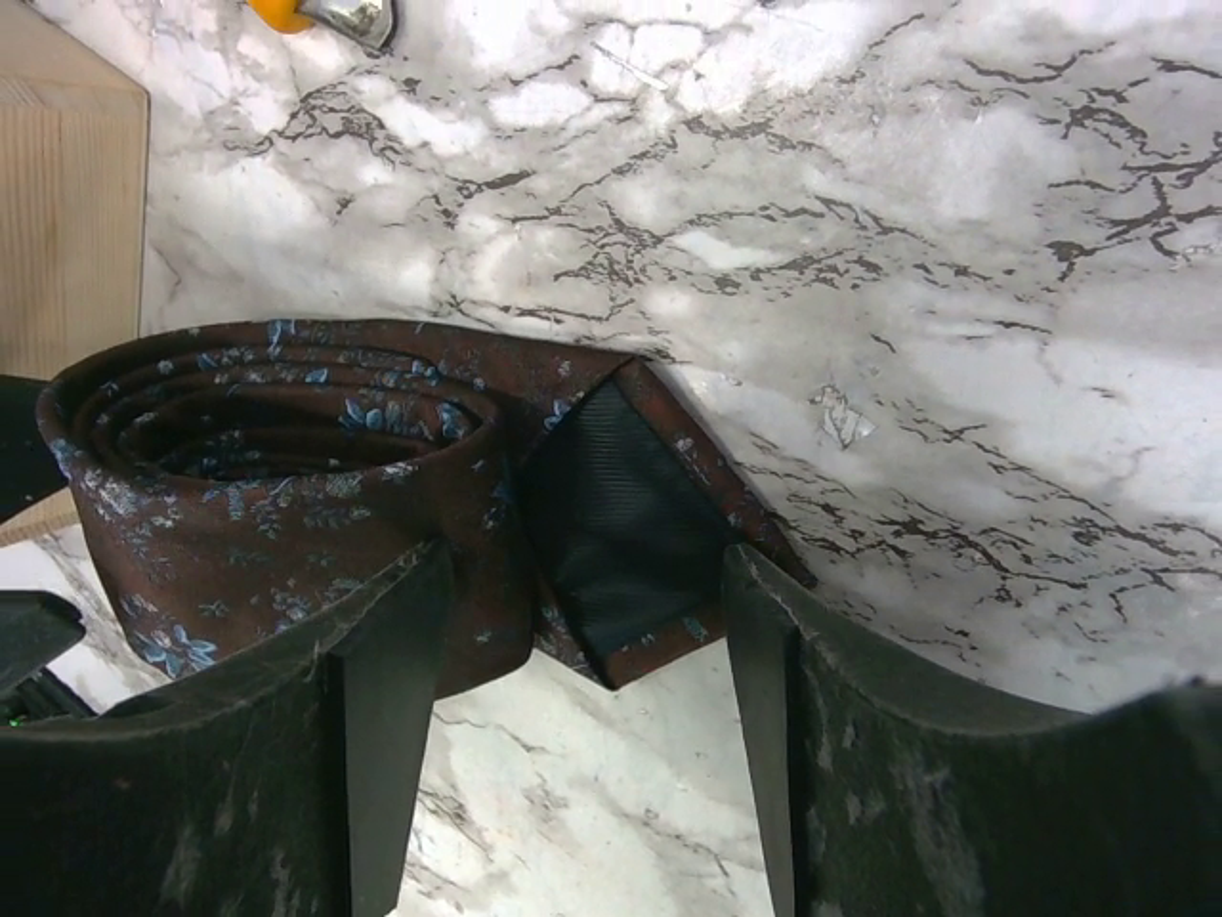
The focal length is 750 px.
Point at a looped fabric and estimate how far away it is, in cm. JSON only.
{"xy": [608, 535], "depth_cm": 16.0}
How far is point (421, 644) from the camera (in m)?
0.122
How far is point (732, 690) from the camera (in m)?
0.164
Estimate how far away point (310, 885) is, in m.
0.079
